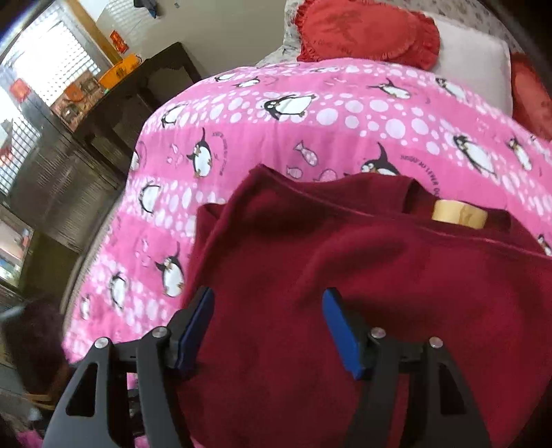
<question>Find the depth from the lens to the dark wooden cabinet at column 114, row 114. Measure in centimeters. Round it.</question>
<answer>It's 86cm away.</answer>
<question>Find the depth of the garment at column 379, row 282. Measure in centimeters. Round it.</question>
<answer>It's 11cm away.</answer>
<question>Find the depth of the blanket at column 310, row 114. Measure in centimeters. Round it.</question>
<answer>It's 16cm away.</answer>
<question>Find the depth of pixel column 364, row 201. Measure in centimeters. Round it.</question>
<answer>It's 12cm away.</answer>
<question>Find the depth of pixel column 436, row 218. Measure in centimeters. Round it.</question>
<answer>It's 10cm away.</answer>
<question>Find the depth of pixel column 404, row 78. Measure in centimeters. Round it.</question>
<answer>It's 16cm away.</answer>
